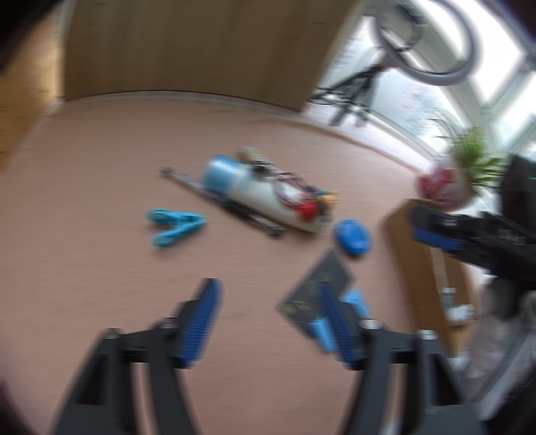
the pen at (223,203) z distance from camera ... 21cm
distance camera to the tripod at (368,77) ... 34cm
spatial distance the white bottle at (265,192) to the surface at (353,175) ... 20cm
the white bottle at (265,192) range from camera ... 21cm
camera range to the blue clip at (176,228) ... 18cm
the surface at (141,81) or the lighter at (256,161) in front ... the lighter at (256,161)
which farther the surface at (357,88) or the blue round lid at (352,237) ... the surface at (357,88)
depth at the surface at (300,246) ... 22cm
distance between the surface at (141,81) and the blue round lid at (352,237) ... 44cm
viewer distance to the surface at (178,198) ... 20cm
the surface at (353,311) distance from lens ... 8cm
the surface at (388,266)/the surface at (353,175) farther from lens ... the surface at (353,175)
